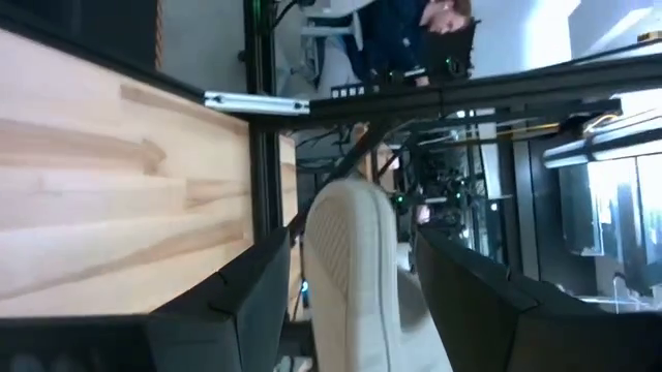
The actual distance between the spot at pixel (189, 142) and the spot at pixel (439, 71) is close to 1408 millimeters.
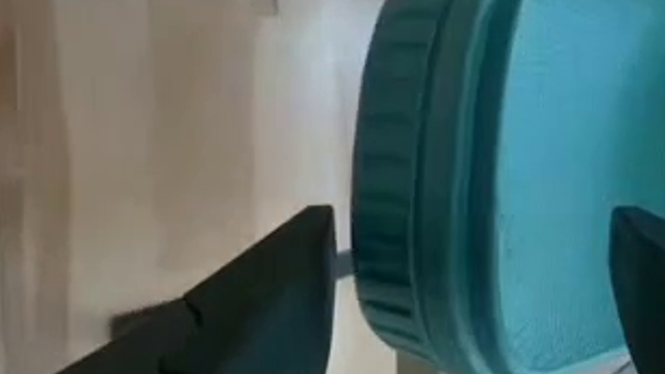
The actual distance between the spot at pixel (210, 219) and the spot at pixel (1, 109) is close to 86 millimeters.
